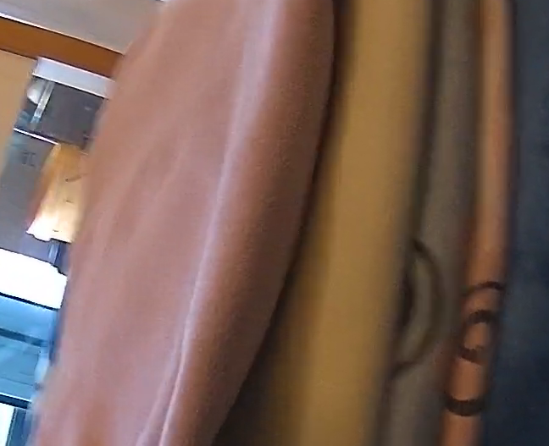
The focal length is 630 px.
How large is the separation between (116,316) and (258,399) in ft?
0.220

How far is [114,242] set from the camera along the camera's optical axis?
0.654 ft

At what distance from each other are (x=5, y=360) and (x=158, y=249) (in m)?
0.440

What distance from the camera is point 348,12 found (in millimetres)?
166

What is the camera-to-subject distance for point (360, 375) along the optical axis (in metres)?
0.130

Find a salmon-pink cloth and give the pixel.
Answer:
(210, 204)

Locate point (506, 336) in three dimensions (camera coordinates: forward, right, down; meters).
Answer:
(0.135, 0.053, 0.024)

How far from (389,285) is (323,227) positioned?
0.019m

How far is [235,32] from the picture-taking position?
184mm

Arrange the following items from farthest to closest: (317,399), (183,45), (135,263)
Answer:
(183,45), (135,263), (317,399)

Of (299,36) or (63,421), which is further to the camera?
(63,421)

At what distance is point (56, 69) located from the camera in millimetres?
481

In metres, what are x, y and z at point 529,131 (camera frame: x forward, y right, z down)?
(0.152, 0.066, -0.025)

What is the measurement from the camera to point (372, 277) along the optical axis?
0.137 m

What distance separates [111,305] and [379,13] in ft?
0.379

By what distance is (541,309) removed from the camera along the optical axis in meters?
0.132

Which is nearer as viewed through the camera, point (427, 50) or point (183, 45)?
point (427, 50)

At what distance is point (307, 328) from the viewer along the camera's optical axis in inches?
5.24
